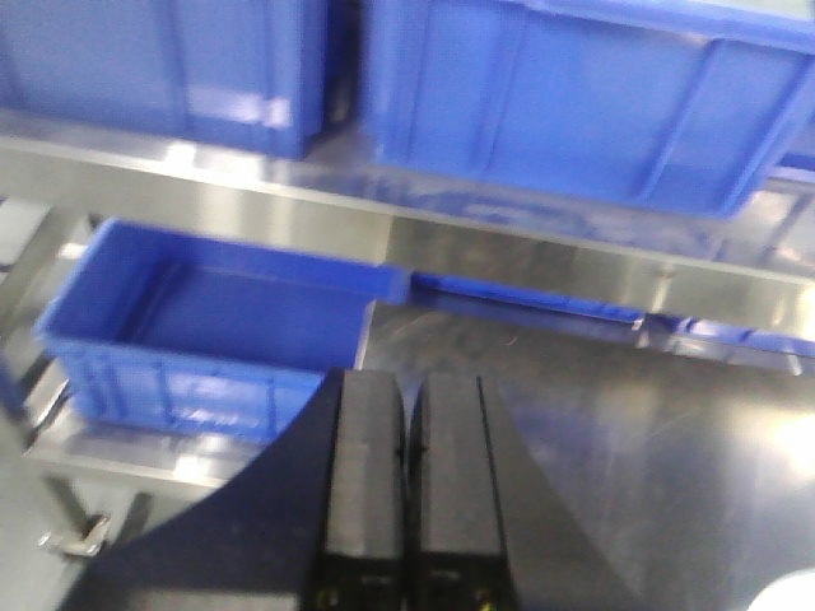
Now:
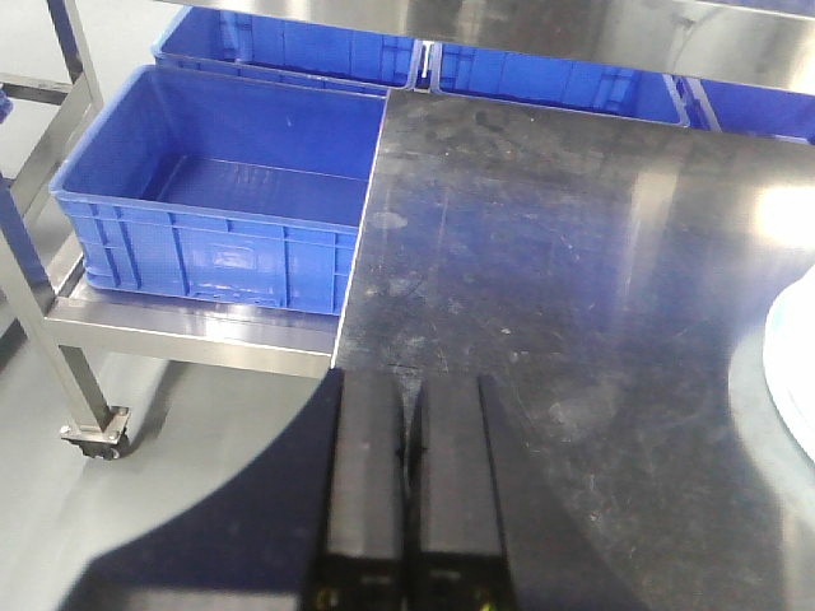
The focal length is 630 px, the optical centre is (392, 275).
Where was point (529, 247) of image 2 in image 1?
hidden
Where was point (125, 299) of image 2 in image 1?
[107, 430]
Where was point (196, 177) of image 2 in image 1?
[188, 285]
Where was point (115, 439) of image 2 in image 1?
[94, 551]
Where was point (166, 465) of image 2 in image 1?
hidden
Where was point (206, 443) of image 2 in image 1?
hidden
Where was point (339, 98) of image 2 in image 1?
hidden
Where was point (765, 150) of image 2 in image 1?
[743, 387]
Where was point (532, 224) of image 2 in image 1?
hidden
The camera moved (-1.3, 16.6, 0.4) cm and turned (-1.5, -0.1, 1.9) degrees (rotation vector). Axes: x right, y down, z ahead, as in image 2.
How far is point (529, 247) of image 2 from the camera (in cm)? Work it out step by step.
In image 1: hidden, so can't triangulate
Depth: about 40.7 cm
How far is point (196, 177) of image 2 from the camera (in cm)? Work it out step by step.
In image 1: (188, 285)
Lens distortion: small
Without the rotation = (188, 285) rotated by (1.5, 0.1, -1.9) degrees = (189, 275)
Disparity in y = 275 - 177 = 98 px
Pixels from centre = 275 - 275 = 0 px
Depth = (focal length * move down - pixels from centre * move ahead) / disparity = (630 * 16.6 - 0 * 0.4) / 98 = (10458 - 0) / 98 = 10458 / 98 = 106.7 cm
